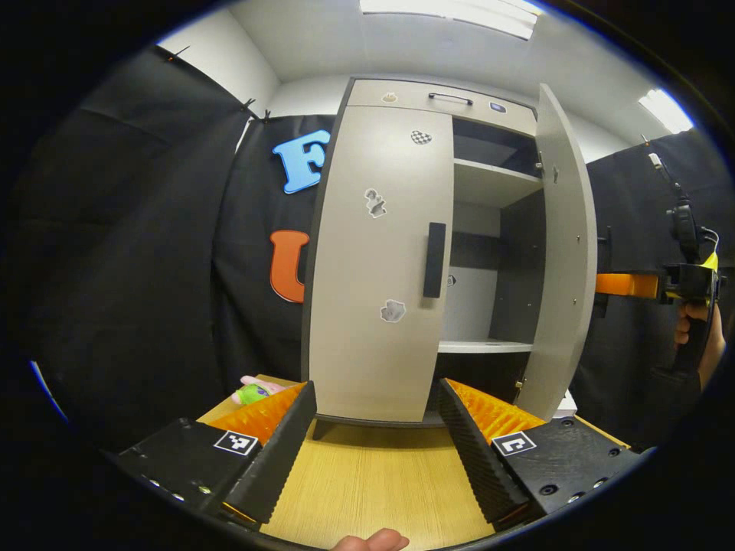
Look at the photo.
Question: How far from the camera would you say point [507, 373] is?
A) 20.0 inches
B) 42.0 inches
Answer: A

Question: which of point [536, 214] and point [233, 155] does the camera see from farther away
A) point [233, 155]
B) point [536, 214]
Answer: A

Question: Estimate the real-world distance between point [507, 373] and point [233, 155].
A) 99.5 inches
B) 201.9 inches
C) 24.1 inches
D) 49.0 inches
Answer: D

